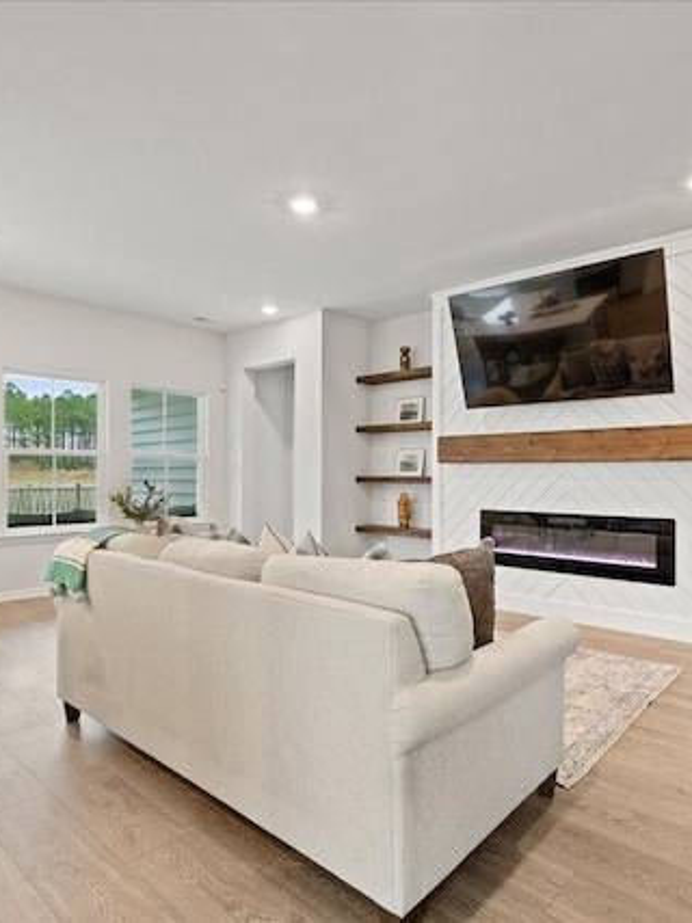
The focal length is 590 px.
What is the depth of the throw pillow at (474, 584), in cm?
185.7
